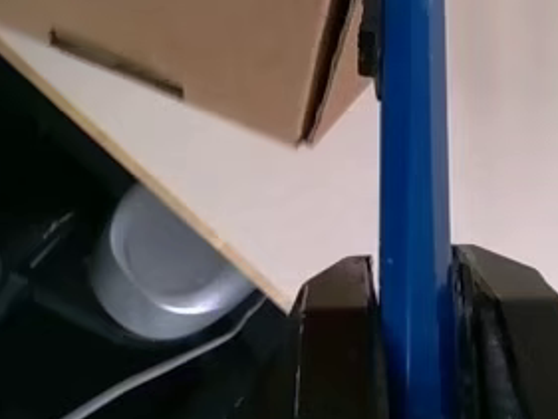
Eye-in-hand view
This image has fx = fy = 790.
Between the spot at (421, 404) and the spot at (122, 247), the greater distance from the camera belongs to the spot at (122, 247).
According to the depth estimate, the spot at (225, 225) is 26 cm from the camera.
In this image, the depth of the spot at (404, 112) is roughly 8 cm.
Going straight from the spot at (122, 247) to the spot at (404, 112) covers 33 cm.
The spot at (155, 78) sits 16 cm from the camera.
